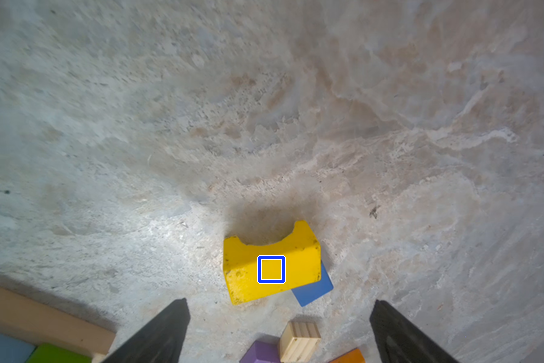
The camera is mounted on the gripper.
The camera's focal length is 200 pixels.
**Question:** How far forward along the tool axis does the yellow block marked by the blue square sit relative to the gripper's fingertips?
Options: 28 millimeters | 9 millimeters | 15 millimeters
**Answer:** 28 millimeters

